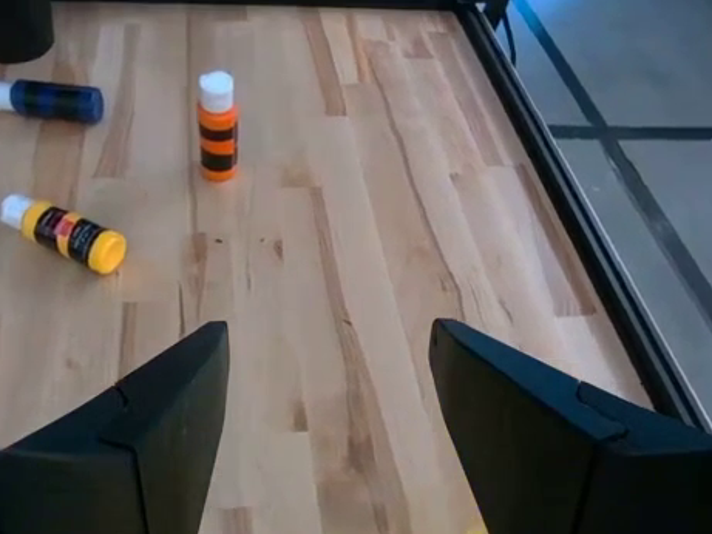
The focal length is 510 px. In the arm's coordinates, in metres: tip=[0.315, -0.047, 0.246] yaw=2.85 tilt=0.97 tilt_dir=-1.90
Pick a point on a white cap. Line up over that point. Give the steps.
White cap: at (215, 82)
Going straight down, the gripper lands at: (288, 523)
Offset right in the picture ≈ -0.066 m
Offset up in the picture ≈ 0.292 m
Picture right, in the arm's axes = (cos(yaw), sin(yaw)) = (cos(2.85), sin(2.85)) = (-0.958, 0.287)
Picture up, in the arm's axes = (-sin(yaw), cos(yaw)) = (-0.287, -0.958)
Move = offset right × picture right + offset up × picture up = -0.066 × (-0.958, 0.287) + 0.292 × (-0.287, -0.958) = (-0.021, -0.299) m
Target = tip + move = (0.315, -0.047) + (-0.021, -0.299) = (0.294, -0.346) m
Length of the move = √((-0.021)² + (-0.299)²) = 0.300 m
Lined up before moving (within 0.02 m)? 0.300 ≥ 0.02, so no
